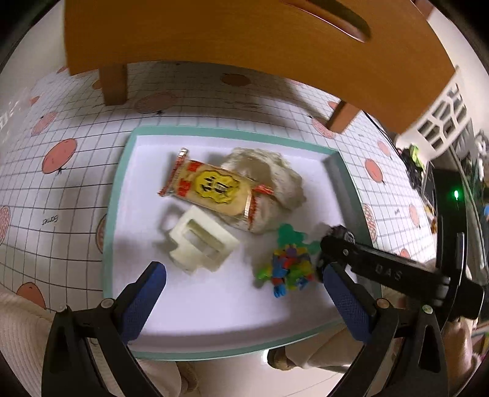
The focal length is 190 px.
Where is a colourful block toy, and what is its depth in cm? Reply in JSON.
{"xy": [289, 266], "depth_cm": 14.9}
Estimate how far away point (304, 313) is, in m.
0.17
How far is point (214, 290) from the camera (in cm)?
15.8
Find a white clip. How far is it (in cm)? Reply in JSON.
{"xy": [202, 241], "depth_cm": 17.4}
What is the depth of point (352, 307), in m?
0.07
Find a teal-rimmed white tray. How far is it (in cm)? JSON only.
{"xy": [119, 198], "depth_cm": 15.8}
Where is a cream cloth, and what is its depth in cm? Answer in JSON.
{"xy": [275, 180], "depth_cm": 17.2}
